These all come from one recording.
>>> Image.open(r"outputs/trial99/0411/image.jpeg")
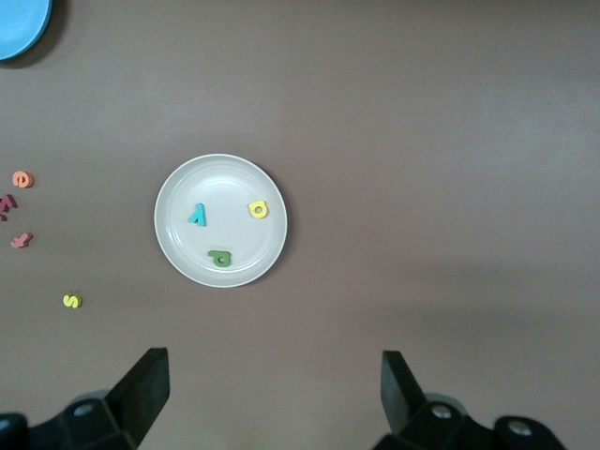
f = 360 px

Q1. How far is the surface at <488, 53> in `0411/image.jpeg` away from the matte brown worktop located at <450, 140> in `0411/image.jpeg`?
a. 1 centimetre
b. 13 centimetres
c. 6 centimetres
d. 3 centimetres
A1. b. 13 centimetres

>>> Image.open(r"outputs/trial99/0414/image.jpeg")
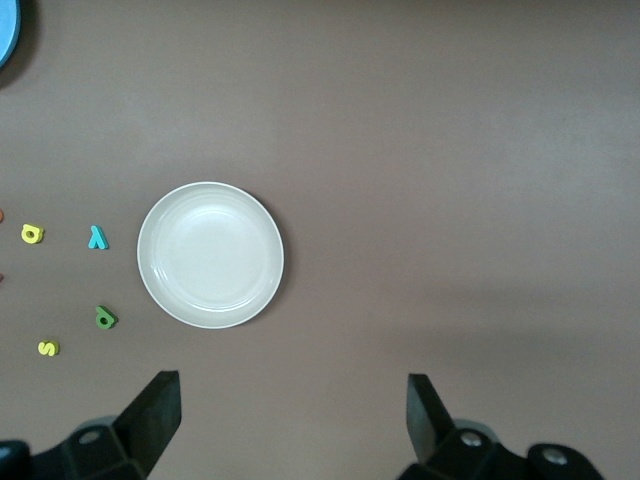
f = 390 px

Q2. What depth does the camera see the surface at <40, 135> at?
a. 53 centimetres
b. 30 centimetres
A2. a. 53 centimetres

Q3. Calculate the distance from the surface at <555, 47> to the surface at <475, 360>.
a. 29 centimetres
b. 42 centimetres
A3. b. 42 centimetres

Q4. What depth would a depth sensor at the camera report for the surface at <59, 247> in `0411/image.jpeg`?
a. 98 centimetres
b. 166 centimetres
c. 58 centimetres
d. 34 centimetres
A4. c. 58 centimetres

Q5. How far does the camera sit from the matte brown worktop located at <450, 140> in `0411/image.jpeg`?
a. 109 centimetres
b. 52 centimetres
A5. b. 52 centimetres

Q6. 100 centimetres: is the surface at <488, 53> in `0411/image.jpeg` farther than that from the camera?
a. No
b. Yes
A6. a. No

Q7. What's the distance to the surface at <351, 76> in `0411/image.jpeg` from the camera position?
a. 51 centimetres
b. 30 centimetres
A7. a. 51 centimetres

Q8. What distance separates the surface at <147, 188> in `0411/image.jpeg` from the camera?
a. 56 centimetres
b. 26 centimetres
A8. a. 56 centimetres

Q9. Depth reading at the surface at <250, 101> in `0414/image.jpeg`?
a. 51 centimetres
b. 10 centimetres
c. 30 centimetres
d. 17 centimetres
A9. a. 51 centimetres

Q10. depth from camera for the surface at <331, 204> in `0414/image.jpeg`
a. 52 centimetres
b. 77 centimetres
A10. a. 52 centimetres

